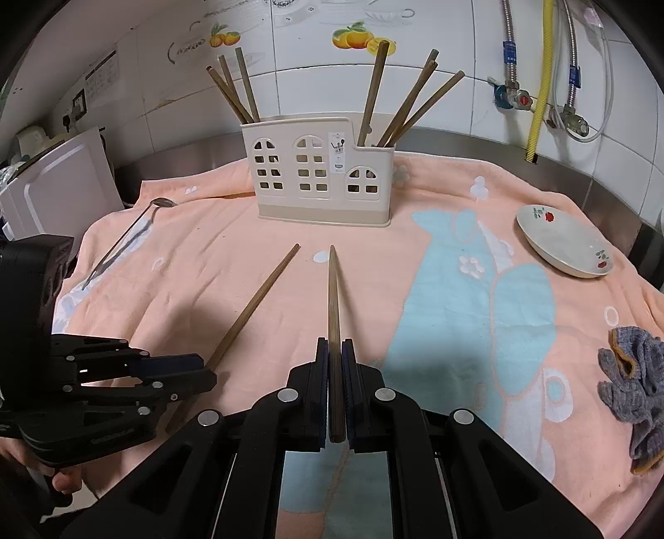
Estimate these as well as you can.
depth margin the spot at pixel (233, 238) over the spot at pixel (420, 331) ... 11.9 centimetres
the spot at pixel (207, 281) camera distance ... 26.1 centimetres
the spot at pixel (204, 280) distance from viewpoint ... 26.2 centimetres
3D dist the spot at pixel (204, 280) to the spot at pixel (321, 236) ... 15.2 centimetres
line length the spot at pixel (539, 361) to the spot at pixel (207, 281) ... 34.4 centimetres
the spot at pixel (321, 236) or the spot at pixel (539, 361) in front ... The spot at pixel (539, 361)
